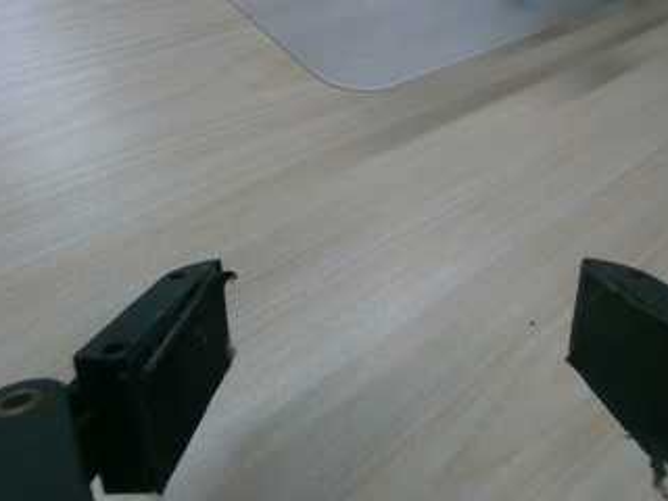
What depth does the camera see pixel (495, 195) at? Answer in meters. Somewhere near 0.193 m.
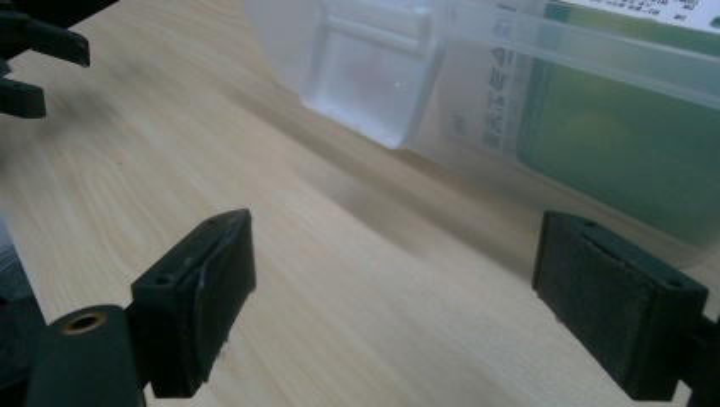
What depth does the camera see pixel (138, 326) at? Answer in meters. Somewhere near 0.064 m.
